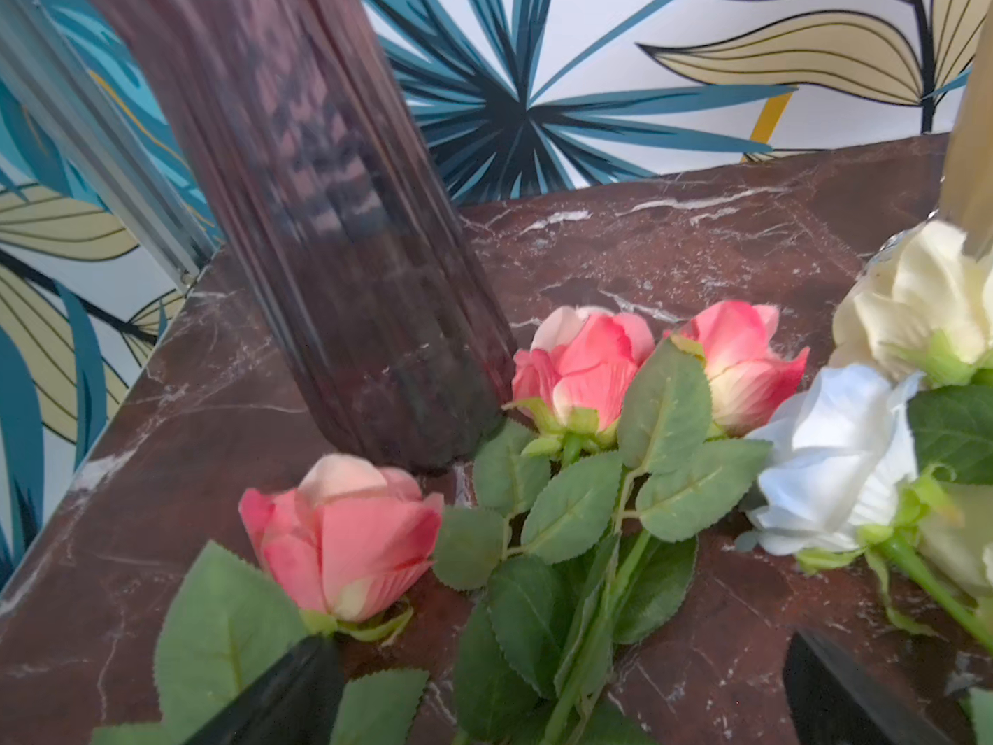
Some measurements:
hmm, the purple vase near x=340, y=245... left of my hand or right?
Should be left.

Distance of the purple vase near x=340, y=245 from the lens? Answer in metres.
The camera is 0.150 metres from the purple vase near x=340, y=245.

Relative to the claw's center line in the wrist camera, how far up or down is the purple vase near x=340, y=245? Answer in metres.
The purple vase near x=340, y=245 is 0.058 metres up.

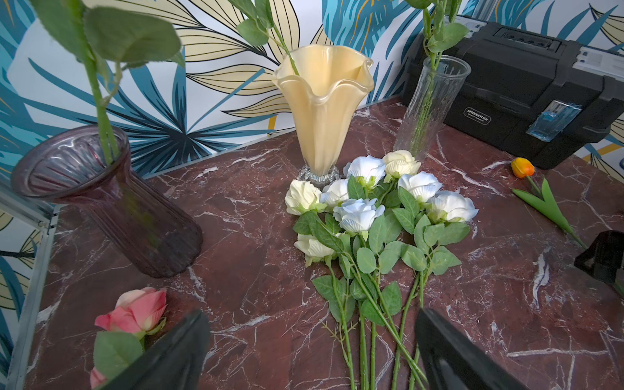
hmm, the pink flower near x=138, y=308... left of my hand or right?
Should be left.

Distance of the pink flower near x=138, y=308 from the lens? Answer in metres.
The camera is 0.290 metres from the pink flower near x=138, y=308.

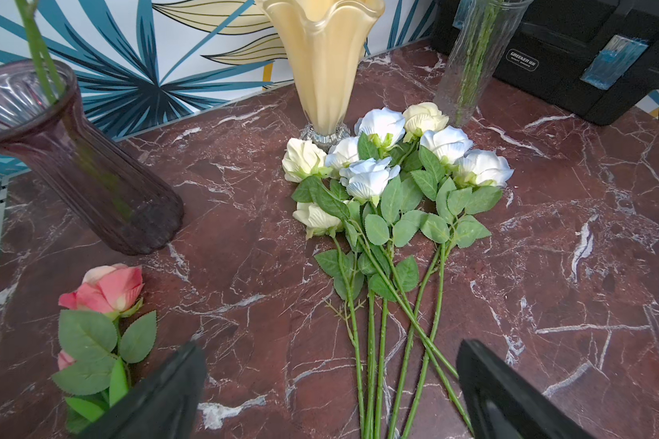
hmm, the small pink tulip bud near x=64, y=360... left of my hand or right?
Should be left.

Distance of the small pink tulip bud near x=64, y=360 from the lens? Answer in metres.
The camera is 0.281 metres from the small pink tulip bud near x=64, y=360.

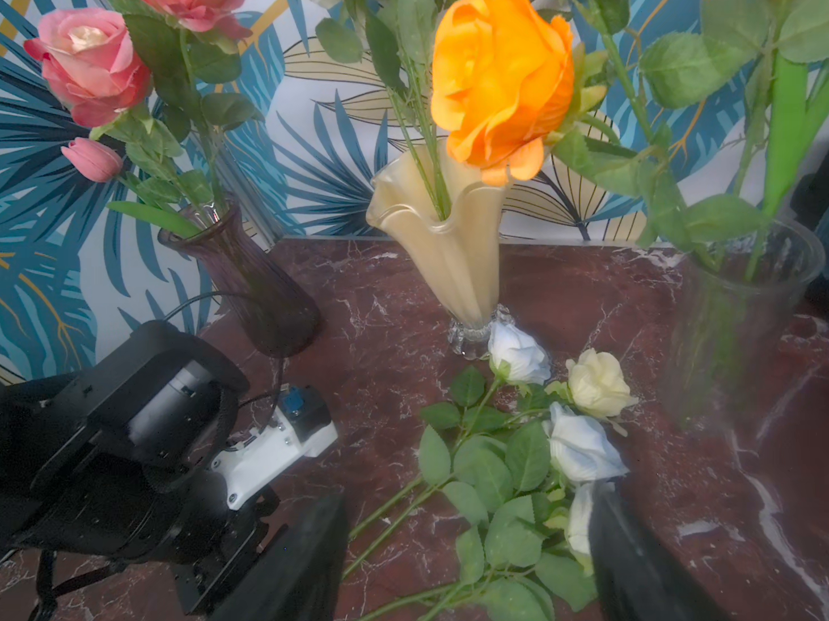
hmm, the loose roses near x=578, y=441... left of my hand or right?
Should be right.

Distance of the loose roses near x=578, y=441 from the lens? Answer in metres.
The camera is 0.340 metres from the loose roses near x=578, y=441.

